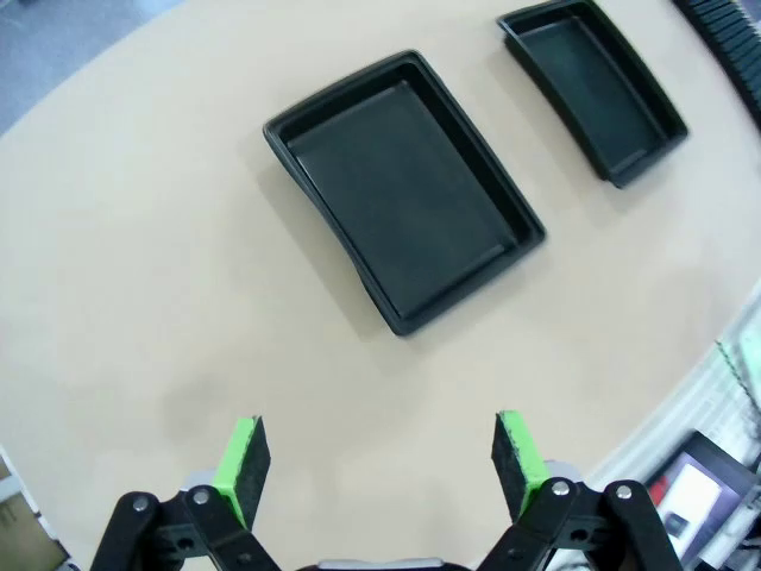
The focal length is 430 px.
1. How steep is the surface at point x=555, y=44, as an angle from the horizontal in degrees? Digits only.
1
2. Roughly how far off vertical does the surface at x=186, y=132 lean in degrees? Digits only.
90
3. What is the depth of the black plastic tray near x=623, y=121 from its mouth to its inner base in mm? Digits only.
29
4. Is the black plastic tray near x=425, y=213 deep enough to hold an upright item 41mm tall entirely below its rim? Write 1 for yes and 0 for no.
0
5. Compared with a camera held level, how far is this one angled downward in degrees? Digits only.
82
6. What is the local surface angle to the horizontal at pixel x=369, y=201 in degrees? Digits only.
0
